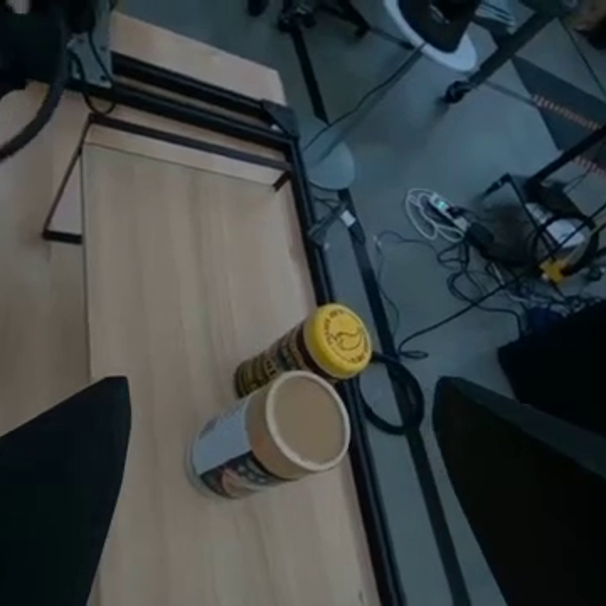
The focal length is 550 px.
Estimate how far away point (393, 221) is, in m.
2.25
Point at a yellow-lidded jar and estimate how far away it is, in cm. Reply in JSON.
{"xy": [324, 347], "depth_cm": 35.3}
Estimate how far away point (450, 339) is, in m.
2.09
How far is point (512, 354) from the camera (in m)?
2.12
